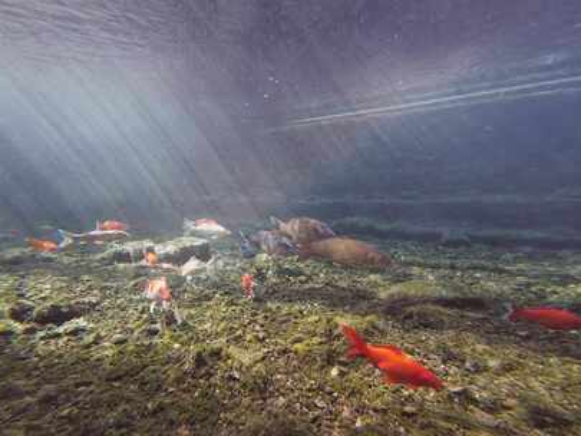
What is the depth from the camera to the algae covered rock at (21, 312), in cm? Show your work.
Edges: (7, 312), (33, 312)
Actual size across the view ≈ 30.0 cm
Size in the image = 33 − 7 = 26 px
Focal length ≈ 290 px
Distance = focal length × actual size / size in the image = 290 × 30.0 / 26 = 334.6 cm
